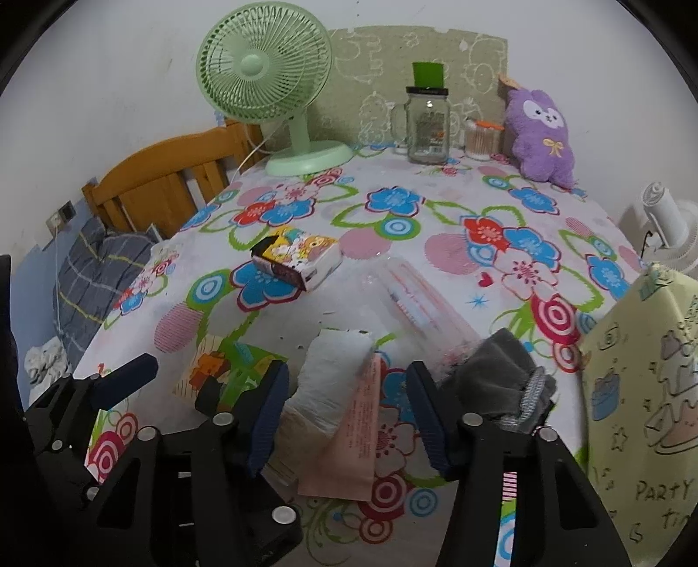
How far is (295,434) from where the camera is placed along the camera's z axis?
118 millimetres

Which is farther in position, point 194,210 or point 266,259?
point 194,210

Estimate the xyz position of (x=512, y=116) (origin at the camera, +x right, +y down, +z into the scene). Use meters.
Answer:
(0.309, -0.340, 0.342)

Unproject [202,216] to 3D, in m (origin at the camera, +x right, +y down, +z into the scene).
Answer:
(-0.230, -0.131, 0.371)

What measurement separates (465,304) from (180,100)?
2.627 feet

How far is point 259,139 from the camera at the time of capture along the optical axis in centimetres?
54.0

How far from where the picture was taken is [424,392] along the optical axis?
0.305 feet

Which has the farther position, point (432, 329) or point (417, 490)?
point (432, 329)

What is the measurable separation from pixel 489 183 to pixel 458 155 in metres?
0.147

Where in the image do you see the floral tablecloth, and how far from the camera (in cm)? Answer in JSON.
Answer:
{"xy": [436, 218], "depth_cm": 28.1}

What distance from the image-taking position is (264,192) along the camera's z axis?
39.2 cm

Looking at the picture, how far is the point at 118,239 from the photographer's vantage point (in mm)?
685

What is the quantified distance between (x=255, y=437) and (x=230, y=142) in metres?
0.666

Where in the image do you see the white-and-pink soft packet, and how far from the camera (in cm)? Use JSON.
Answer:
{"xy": [336, 393], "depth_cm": 13.4}

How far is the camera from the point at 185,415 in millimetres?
154

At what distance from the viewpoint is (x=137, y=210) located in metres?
0.735

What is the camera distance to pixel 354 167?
1.379ft

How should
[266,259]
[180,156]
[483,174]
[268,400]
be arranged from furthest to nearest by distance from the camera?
[180,156], [483,174], [266,259], [268,400]

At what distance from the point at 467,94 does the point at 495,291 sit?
1.545ft
